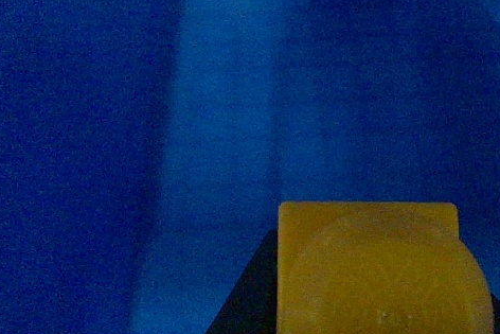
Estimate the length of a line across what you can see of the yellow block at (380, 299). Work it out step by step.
Physical span ≈ 3.2 cm
Edges: (279, 299), (489, 299)
Span in the image = 489 − 279 = 210 px
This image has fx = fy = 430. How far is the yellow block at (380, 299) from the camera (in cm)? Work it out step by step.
Distance = focal length × physical span ÷ span in the image = 430 × 3.2 ÷ 210 = 6.6 cm
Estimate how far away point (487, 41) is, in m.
0.34
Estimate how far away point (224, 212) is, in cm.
28.1
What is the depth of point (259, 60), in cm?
33.9
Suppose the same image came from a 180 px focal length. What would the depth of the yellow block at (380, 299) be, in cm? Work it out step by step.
Distance = focal length × physical span ÷ span in the image = 180 × 3.2 ÷ 210 = 2.7 cm
